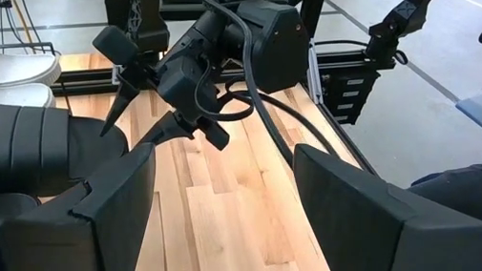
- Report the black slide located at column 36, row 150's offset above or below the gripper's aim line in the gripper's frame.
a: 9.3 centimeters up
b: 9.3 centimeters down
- b
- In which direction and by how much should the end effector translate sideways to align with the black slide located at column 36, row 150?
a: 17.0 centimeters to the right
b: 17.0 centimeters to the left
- b
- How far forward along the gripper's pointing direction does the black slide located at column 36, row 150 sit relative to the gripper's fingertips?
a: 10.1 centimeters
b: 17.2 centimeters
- b
